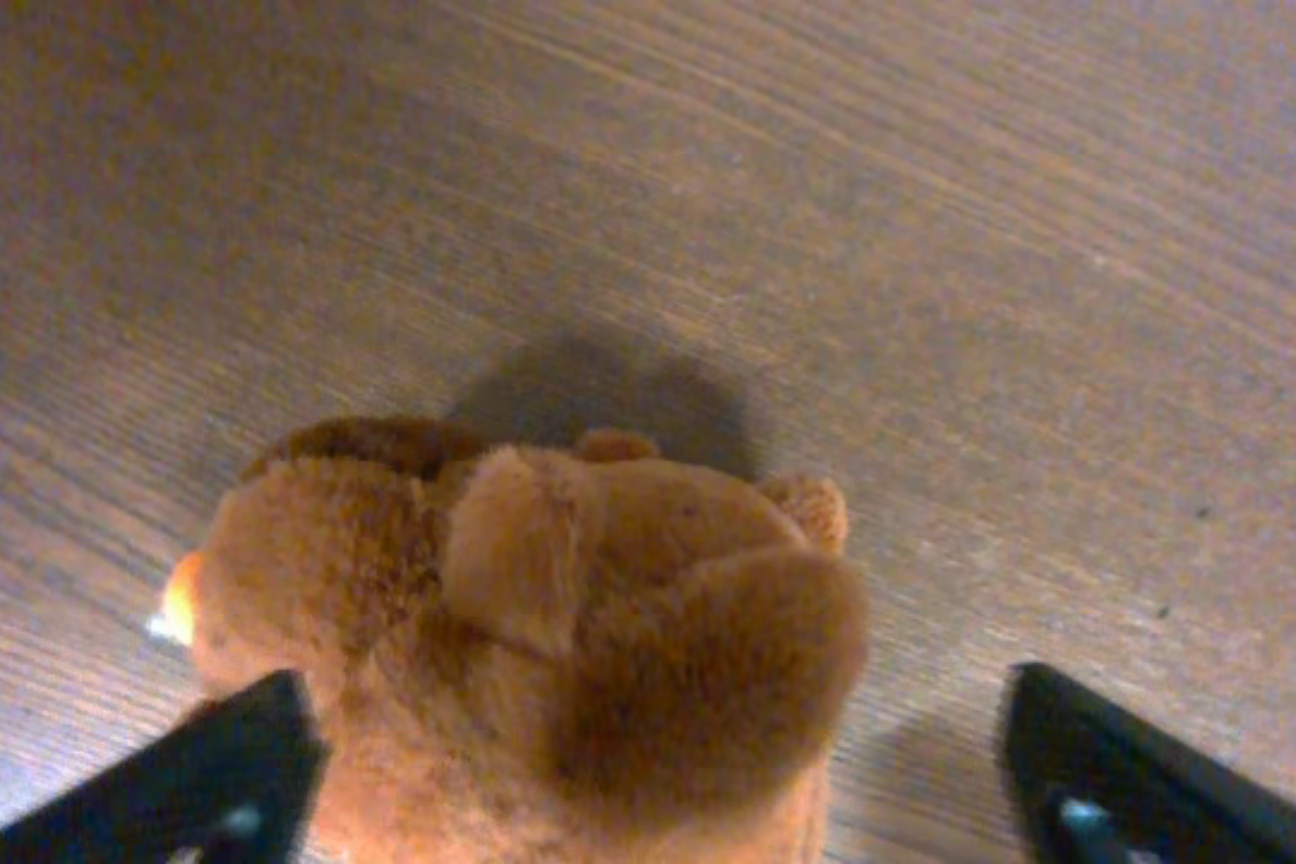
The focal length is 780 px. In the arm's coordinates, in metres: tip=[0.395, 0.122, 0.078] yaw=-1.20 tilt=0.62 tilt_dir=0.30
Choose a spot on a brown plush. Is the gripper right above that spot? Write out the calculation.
Brown plush: pixel (565, 620)
Where the gripper would land: (657, 698)
Offset right in the image ~ -0.012 m
Offset up in the image ~ 0.010 m
Image right, in the arm's axes = (cos(yaw), sin(yaw)) = (cos(-1.20), sin(-1.20)) = (0.362, -0.932)
Image up, in the arm's axes = (-sin(yaw), cos(yaw)) = (0.932, 0.362)
Move = offset right * image right + offset up * image up = -0.012 * (0.362, -0.932) + 0.010 * (0.932, 0.362) = (0.005, 0.015) m
Target = tip + move = (0.395, 0.122) + (0.005, 0.015) = (0.400, 0.137) m
Length of the move = sqrt(0.005**2 + 0.015**2) = 0.016 m
Lined up (within 0.02 m)? 0.016 < 0.02, so yes
